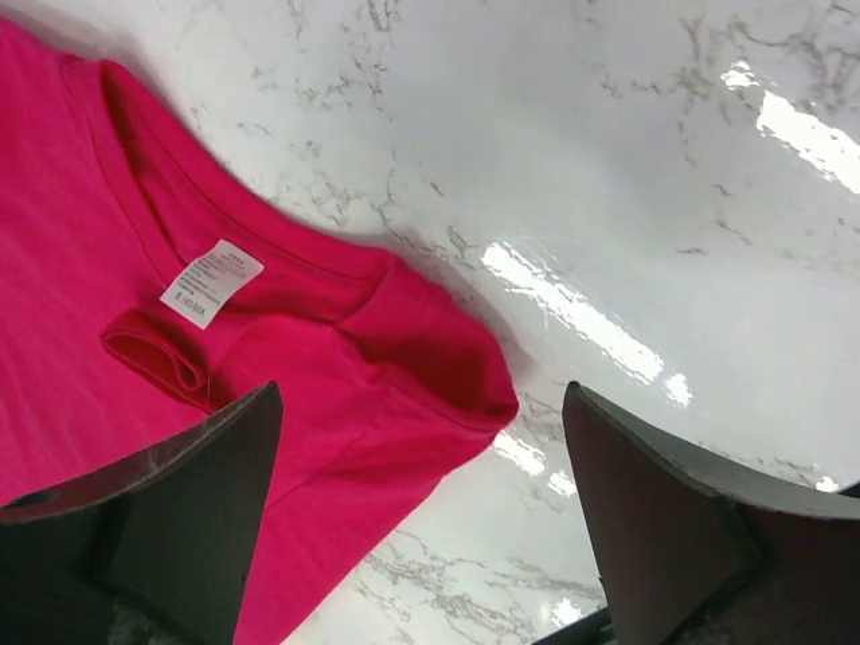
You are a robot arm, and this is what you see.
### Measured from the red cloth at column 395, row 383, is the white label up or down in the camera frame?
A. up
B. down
A.

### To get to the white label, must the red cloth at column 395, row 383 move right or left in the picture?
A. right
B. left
B.

